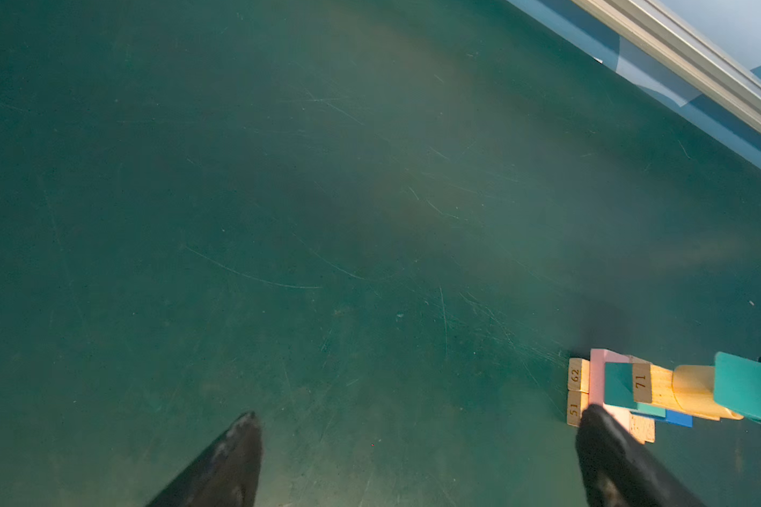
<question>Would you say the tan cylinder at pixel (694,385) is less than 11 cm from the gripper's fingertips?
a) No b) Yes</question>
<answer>a</answer>
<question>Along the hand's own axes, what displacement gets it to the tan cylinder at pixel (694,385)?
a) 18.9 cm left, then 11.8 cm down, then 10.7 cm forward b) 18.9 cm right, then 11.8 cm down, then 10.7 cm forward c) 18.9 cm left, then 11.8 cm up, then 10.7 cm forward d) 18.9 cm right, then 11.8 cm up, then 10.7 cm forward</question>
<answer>b</answer>
